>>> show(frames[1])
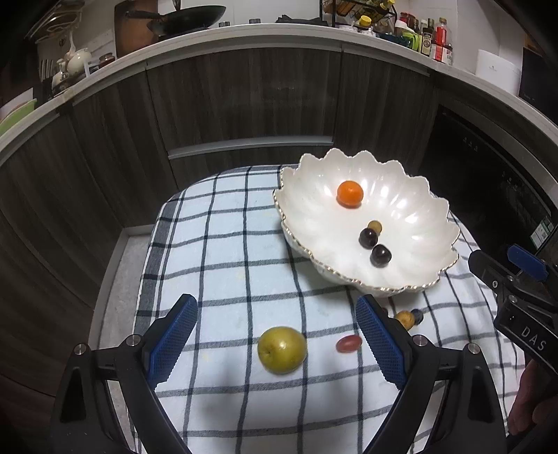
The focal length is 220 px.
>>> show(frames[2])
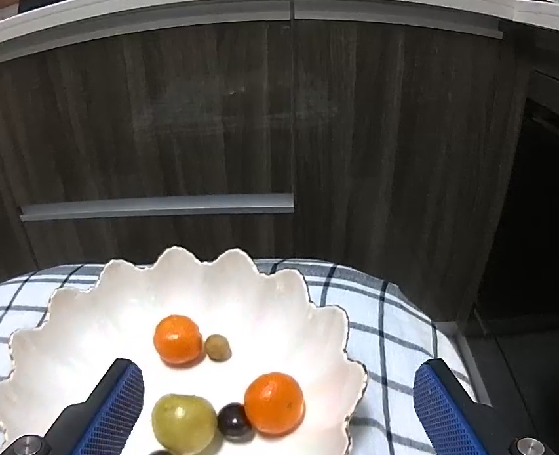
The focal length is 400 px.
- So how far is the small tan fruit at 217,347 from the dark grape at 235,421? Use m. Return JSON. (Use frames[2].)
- {"estimate_m": 0.082}
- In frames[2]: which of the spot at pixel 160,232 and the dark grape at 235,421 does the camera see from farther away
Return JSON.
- {"estimate": "spot at pixel 160,232"}
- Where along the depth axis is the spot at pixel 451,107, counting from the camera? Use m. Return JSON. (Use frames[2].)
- {"estimate_m": 0.634}
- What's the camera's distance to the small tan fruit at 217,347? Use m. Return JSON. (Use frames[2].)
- {"estimate_m": 0.338}
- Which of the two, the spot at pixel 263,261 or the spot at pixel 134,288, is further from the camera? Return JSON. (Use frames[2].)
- {"estimate": "spot at pixel 263,261"}
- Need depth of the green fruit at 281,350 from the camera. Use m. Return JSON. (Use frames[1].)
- {"estimate_m": 0.172}
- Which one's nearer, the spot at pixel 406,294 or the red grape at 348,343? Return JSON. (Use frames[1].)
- {"estimate": "red grape at 348,343"}
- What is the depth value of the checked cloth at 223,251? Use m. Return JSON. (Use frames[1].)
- {"estimate_m": 0.295}
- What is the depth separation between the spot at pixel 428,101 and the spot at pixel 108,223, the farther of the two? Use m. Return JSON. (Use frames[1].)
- {"estimate_m": 0.228}
